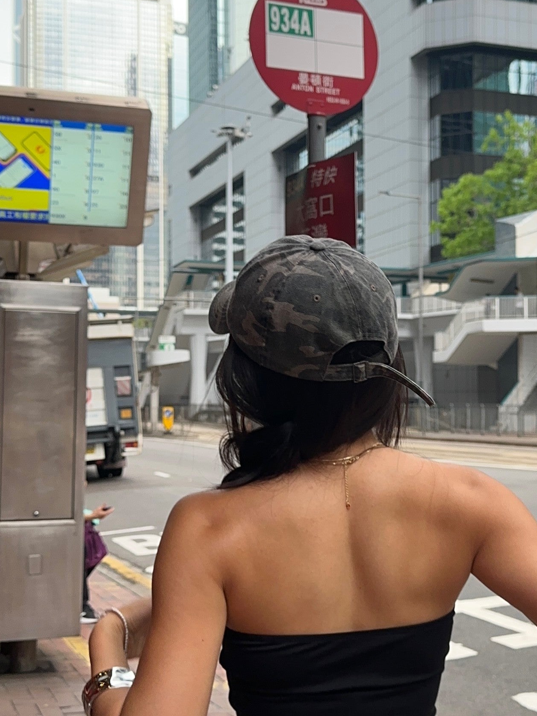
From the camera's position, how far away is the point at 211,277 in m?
72.3

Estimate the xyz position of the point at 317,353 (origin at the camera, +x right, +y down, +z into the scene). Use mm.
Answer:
(62, -5, 1520)

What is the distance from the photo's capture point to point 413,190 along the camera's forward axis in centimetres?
6892

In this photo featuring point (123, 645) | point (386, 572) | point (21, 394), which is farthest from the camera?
point (21, 394)

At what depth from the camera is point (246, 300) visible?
5.10ft

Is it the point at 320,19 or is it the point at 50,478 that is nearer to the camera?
the point at 320,19

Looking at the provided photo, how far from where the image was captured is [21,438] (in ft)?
23.5

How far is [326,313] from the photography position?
4.97 feet

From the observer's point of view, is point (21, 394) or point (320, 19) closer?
point (320, 19)

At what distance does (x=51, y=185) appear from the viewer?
7.20 metres

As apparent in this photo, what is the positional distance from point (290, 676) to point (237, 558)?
158 mm

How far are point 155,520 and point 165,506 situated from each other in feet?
5.92

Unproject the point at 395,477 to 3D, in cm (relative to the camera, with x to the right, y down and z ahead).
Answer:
(16, 15, 153)

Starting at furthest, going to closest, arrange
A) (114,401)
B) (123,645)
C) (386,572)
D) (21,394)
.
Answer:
(114,401), (21,394), (123,645), (386,572)

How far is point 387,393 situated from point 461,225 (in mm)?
59896

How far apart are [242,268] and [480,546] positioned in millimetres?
454

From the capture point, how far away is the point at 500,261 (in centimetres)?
4733

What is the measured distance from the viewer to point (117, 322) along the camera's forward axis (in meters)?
28.2

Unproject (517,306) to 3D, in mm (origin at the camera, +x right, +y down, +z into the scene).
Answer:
(9463, -1940, 46349)

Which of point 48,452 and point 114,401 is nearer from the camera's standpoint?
point 48,452

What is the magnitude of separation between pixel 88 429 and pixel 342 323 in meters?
21.4

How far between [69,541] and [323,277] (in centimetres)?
604

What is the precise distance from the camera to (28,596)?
23.9ft
